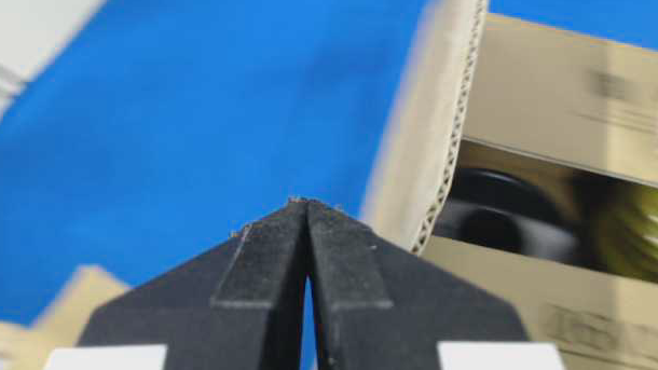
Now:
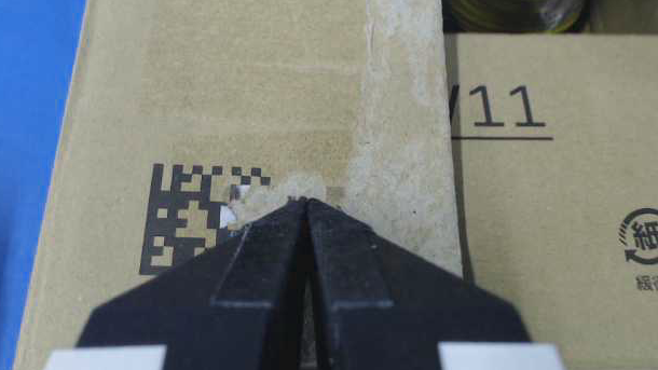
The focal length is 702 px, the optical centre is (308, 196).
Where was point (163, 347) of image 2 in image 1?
on the gripper
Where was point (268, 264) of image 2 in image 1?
on the gripper
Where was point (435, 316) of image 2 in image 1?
on the gripper
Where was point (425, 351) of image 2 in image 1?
on the gripper
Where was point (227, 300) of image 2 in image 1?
on the gripper
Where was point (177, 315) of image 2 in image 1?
on the gripper
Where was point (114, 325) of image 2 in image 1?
on the gripper
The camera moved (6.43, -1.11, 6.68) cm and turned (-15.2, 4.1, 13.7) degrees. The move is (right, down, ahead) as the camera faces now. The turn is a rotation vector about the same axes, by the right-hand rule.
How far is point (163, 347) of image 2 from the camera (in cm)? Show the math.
Match in image 1: it moves with the camera, so can't triangulate
Depth: about 8.5 cm
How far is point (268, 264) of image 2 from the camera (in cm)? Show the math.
Match in image 1: it moves with the camera, so can't triangulate
Depth: about 11.8 cm
